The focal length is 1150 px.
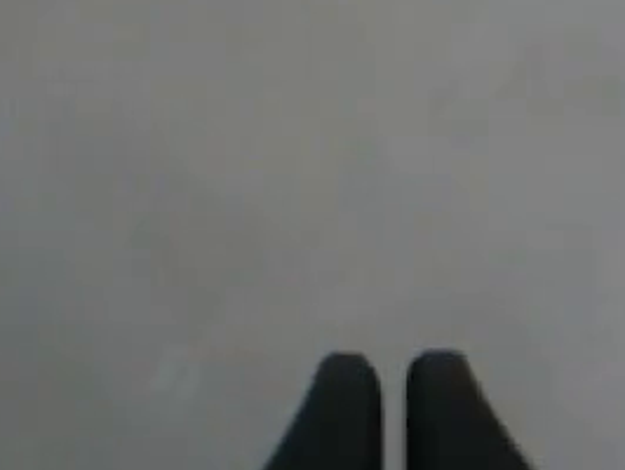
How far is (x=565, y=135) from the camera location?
0.743 ft

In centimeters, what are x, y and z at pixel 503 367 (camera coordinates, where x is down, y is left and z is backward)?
(2.5, -3.5, -21.5)

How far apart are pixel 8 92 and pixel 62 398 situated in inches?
2.12

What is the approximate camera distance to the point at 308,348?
0.690ft

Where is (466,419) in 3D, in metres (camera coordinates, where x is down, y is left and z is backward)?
(0.016, -0.013, -0.100)

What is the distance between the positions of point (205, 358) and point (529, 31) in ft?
0.299

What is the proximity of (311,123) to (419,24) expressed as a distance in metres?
0.031

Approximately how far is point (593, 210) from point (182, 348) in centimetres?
8.3

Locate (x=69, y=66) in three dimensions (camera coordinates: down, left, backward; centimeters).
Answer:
(-3.0, 4.4, -21.1)

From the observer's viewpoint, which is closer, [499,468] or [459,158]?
[499,468]

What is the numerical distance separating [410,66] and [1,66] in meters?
0.075

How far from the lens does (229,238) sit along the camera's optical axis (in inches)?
8.31

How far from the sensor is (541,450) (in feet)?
0.702

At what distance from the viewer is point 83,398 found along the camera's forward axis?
20.3 cm

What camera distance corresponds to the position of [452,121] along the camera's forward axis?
0.223m

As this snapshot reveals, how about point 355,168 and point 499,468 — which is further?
point 355,168

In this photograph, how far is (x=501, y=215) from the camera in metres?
0.221

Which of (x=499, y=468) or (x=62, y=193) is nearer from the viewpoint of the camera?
(x=499, y=468)

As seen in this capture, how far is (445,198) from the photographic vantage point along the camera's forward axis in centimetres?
21.9

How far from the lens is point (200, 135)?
8.39 inches

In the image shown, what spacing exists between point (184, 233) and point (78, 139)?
2.5 centimetres
